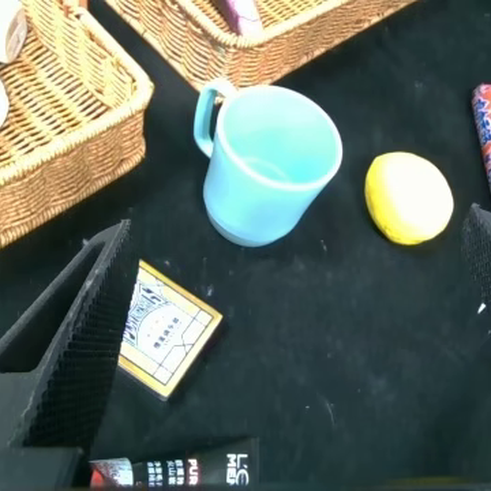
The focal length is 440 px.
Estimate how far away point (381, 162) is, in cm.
35.7
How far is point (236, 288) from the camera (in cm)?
31.7
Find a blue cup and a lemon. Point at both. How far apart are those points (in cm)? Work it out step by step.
Blue cup: pixel (274, 150), depth ≈ 32.3 cm
Lemon: pixel (411, 202), depth ≈ 34.1 cm
Gap across the image ≈ 11.2 cm
Depth gap = 34.1 - 32.3 = 1.8 cm
Distance = sqrt(gap across the image^2 + depth gap^2) = sqrt(11.2^2 + 1.8^2) = 11.3 cm
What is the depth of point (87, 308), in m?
0.09
